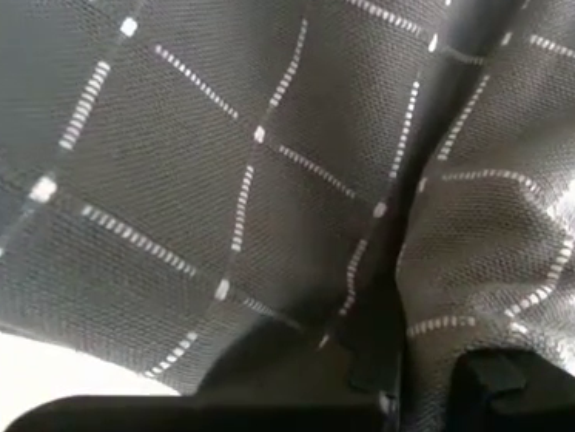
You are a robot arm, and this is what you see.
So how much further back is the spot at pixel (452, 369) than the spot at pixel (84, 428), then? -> About 0.031 m
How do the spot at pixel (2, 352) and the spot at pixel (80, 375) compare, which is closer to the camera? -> The spot at pixel (2, 352)
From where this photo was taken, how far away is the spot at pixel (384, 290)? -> About 0.089 m
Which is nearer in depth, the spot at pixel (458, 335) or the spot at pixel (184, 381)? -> The spot at pixel (458, 335)
